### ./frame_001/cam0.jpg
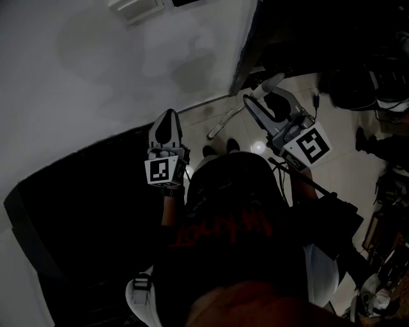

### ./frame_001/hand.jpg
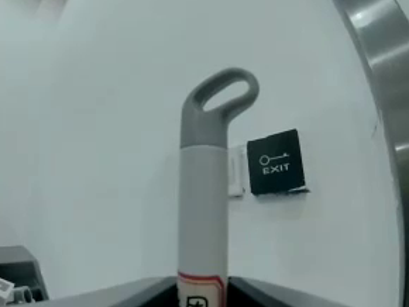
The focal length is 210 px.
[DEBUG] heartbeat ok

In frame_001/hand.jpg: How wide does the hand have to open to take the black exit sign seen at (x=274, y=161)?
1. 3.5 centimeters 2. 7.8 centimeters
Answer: 2
